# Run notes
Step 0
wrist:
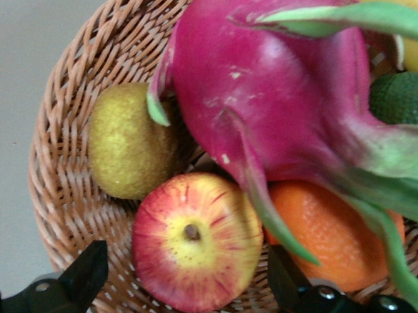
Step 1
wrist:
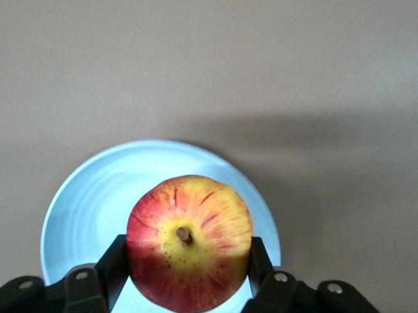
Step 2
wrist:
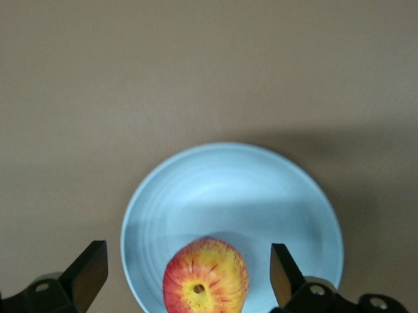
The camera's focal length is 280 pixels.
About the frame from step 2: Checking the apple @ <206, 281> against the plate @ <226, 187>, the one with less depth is the apple.
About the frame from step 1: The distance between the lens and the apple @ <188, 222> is fourteen centimetres.
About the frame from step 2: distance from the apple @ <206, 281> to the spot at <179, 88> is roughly eighteen centimetres
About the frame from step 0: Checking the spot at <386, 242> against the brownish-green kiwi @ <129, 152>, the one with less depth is the spot at <386, 242>.
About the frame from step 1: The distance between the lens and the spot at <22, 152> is twenty-five centimetres.
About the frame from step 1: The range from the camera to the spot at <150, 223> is fourteen centimetres.
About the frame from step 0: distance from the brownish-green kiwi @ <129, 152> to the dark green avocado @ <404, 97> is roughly fifteen centimetres
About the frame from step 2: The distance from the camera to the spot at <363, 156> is twenty-five centimetres.
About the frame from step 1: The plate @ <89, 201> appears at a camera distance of twenty-four centimetres.
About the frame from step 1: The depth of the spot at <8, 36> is twenty-three centimetres.
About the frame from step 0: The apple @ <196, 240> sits fourteen centimetres from the camera.
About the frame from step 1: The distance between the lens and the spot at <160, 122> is twenty-four centimetres.
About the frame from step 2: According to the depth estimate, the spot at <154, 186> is twenty-six centimetres from the camera.
